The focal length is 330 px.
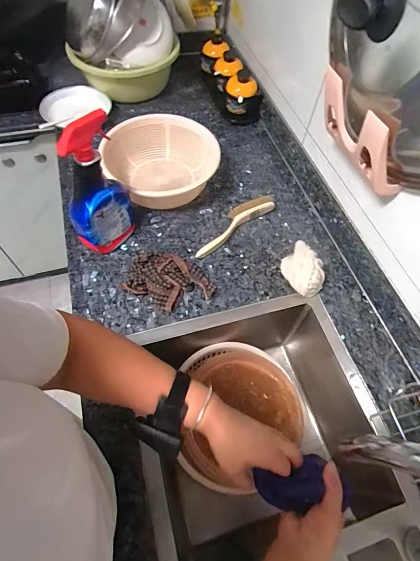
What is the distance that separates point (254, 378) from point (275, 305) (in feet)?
0.56

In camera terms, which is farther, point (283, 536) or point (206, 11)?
point (206, 11)

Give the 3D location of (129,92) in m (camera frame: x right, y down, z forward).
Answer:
(-0.247, -0.575, 1.011)

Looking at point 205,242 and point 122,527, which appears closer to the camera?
point 122,527

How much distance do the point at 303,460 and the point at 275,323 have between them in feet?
1.03

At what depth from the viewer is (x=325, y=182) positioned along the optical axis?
30.80 inches

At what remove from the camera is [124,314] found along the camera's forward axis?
0.66 meters

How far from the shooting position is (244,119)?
0.99 m

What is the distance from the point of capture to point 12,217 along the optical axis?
3.991 feet

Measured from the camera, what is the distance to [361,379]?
2.025 ft

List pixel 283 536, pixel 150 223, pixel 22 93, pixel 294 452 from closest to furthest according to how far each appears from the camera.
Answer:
pixel 283 536, pixel 294 452, pixel 150 223, pixel 22 93

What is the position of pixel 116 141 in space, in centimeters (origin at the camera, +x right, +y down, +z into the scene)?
(-23.0, -34.2, 81.5)

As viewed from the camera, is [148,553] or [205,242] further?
[205,242]

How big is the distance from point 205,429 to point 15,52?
1.29 metres

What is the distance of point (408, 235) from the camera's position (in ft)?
2.04

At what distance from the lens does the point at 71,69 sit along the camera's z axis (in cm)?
111.5

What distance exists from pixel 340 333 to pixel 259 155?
546 millimetres

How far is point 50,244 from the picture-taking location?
1317mm

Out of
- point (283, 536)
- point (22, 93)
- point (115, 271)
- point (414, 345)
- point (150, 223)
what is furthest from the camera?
point (22, 93)

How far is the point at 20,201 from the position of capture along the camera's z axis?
3.884 feet

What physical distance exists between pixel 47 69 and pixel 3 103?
210mm

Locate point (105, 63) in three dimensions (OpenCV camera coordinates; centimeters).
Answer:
(-28.8, -59.7, 91.0)

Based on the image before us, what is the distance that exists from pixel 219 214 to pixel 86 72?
59.0cm
